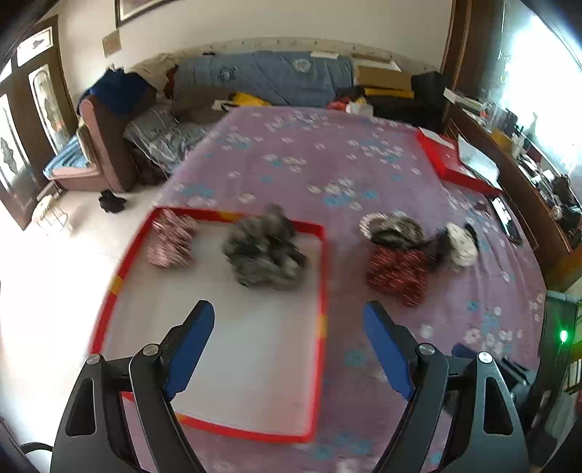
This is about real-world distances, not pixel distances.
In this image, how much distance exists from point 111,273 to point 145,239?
1.234 metres

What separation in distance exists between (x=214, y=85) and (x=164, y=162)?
723 millimetres

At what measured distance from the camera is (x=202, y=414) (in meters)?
0.172

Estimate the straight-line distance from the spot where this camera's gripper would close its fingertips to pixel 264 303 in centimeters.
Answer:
13.2

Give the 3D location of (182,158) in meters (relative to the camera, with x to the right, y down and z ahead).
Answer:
(-0.680, -0.537, 1.238)

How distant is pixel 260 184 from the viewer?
391 mm

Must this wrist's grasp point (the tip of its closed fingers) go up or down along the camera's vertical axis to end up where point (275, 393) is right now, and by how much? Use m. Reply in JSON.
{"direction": "down", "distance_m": 0.121}

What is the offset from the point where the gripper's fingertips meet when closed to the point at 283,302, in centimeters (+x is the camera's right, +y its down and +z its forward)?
(-0.7, 3.5, 12.7)

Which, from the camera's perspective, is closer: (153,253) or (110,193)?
(153,253)

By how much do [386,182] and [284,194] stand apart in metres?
0.212

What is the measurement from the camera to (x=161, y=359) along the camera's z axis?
0.066 m

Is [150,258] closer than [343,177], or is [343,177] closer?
[150,258]

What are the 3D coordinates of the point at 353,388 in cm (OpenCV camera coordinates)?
(6.9, 16.0, 20.1)

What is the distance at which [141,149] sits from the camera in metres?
1.245

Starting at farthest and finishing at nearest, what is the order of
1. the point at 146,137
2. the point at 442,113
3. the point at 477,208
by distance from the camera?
the point at 146,137
the point at 442,113
the point at 477,208

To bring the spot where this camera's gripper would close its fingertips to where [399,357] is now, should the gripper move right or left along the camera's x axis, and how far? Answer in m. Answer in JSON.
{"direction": "right", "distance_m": 0.042}

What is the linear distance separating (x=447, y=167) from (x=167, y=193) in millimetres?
619

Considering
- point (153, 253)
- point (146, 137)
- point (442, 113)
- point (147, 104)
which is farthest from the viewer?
point (147, 104)

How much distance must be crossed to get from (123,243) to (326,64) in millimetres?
1870

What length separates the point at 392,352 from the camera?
0.252ft

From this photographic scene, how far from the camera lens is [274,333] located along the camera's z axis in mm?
235

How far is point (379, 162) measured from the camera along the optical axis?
0.456 metres

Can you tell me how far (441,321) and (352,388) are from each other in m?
0.158

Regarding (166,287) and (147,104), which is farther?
(147,104)

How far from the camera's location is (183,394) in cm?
18.1

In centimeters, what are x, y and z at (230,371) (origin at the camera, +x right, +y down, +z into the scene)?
(-6.4, 13.6, 20.5)

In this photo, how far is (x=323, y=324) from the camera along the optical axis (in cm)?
22.1
